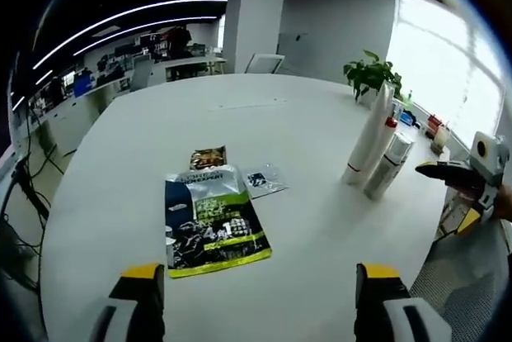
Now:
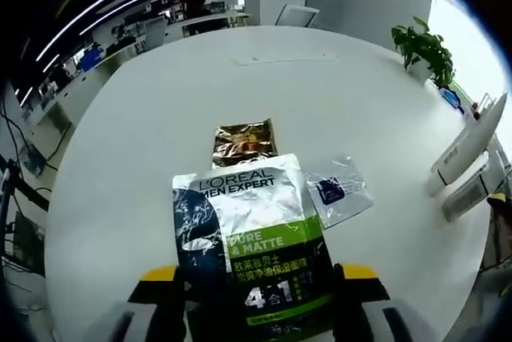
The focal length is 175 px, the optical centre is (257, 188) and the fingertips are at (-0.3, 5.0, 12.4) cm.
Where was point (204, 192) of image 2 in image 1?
[183, 182]
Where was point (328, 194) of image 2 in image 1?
[255, 181]
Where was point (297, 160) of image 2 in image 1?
[237, 166]
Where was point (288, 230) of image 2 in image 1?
[229, 197]
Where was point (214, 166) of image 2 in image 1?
[190, 169]
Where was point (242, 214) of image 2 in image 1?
[204, 191]
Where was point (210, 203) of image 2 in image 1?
[187, 187]
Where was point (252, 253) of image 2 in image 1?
[208, 208]
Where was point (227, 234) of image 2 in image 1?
[195, 200]
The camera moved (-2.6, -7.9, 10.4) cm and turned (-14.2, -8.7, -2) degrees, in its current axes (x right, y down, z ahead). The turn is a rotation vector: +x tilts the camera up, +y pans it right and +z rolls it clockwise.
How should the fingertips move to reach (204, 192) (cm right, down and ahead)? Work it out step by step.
Match in image 1: (183, 182)
Lens distortion: small
Corrected for the turn = (183, 182) rotated by (14.2, 8.7, 2) degrees = (211, 137)
Parallax in y = 137 - 192 = -55 px
Pixels from centre = 137 - 188 = -51 px
Depth = (focal length * move down - pixels from centre * move ahead) / parallax = (175 * (-7.9) - (-51) * 10.4) / (-55) = (-1382.5 - (-530.4)) / (-55) = -852.1 / (-55) = 15.5 cm
Right of the camera ≈ -4.9 cm
Down from the camera ≈ 0.4 cm
From the fingertips = (right, down, depth) - fingertips = (-4.9, 0.4, 15.5) - (-0.3, 5.0, 12.4) = (-4.6, -4.6, 3.1) cm
Between the fingers? no
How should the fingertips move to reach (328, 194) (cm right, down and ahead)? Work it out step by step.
Match in image 1: (255, 181)
Lens distortion: small
Corrected for the turn = (255, 181) rotated by (14.2, 8.7, 2) degrees = (283, 136)
Parallax in y = 136 - 194 = -58 px
Pixels from centre = 136 - 188 = -52 px
Depth = (focal length * move down - pixels from centre * move ahead) / parallax = (175 * (-7.9) - (-52) * 10.4) / (-58) = (-1382.5 - (-540.8)) / (-58) = -841.7 / (-58) = 14.5 cm
Right of the camera ≈ 6.2 cm
Down from the camera ≈ 0.6 cm
From the fingertips = (right, down, depth) - fingertips = (6.2, 0.6, 14.5) - (-0.3, 5.0, 12.4) = (6.5, -4.4, 2.1) cm
Between the fingers? no
